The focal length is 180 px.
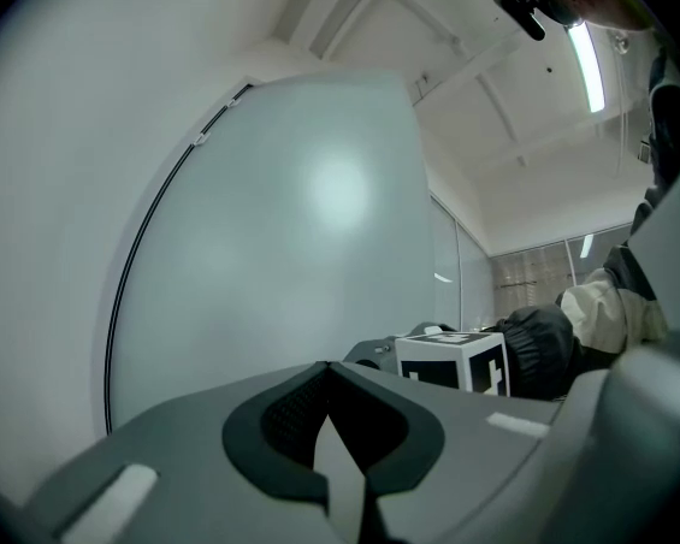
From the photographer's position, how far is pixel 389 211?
1.070 meters

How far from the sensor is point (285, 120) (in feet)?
2.664

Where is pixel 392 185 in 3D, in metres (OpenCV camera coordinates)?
(0.361, -0.579, 1.150)

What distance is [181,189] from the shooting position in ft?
1.649

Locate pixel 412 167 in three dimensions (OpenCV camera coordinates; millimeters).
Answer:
(600, -854, 1344)

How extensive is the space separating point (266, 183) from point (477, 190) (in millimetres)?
3294

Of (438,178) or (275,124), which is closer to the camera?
(275,124)

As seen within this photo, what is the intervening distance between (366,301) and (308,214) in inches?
18.93

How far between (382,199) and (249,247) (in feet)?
2.662

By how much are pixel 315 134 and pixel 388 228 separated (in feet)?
2.265

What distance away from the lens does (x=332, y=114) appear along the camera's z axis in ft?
3.236

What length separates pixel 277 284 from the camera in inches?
25.88

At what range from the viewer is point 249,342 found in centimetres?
56.6

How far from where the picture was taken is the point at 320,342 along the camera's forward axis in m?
0.711

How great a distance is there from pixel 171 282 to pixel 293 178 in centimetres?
65.6

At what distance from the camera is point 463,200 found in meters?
1.998

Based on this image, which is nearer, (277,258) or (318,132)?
(277,258)

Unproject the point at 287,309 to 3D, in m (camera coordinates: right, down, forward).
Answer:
(-0.201, 0.145, 0.661)

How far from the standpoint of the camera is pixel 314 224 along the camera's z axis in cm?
79.1

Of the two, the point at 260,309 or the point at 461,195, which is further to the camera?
the point at 461,195

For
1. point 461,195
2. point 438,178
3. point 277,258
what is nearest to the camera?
point 277,258

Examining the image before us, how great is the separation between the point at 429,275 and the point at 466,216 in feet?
4.367

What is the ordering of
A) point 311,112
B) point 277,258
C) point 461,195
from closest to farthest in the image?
point 277,258
point 311,112
point 461,195
